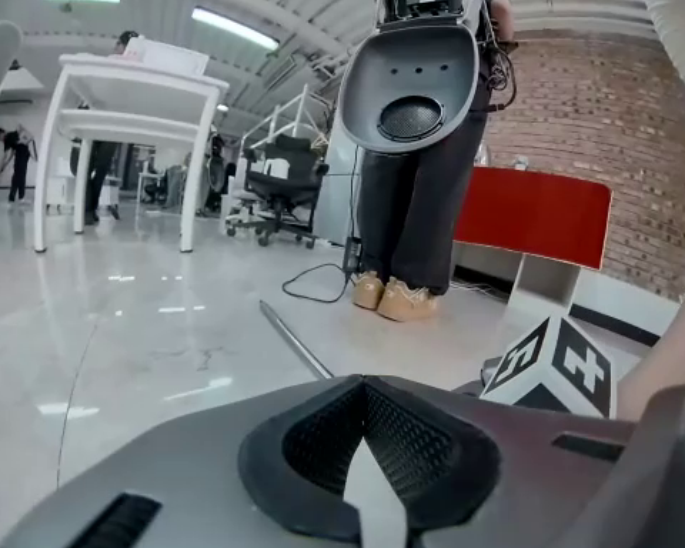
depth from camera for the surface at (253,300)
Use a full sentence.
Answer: Relative to the camera, the surface at (253,300) sits at a depth of 571 mm.
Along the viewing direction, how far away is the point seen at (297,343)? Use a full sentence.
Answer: The scene depth at the point seen at (297,343) is 393 mm.
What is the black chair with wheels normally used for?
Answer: Sitting on, usually at a desk
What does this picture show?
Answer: A low view across a shiny floor in a workshop-like room, with a dark gripper device in front, a person in dark trousers and tan shoes, a white table, an office chair and a brick wall.
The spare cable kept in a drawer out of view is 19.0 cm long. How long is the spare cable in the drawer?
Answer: The spare cable is 19.0 cm long.
